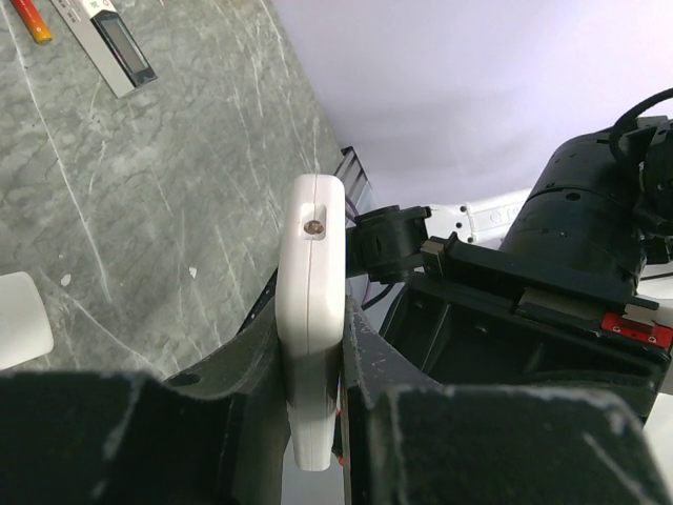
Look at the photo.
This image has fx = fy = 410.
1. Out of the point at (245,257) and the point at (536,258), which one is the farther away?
point at (245,257)
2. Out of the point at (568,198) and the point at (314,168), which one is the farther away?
point at (314,168)
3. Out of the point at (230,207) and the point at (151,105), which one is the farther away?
point at (230,207)
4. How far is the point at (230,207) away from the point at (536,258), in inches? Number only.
12.2
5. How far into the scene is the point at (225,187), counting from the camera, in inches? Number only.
16.4
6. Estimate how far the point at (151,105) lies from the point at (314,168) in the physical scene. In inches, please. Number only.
11.2
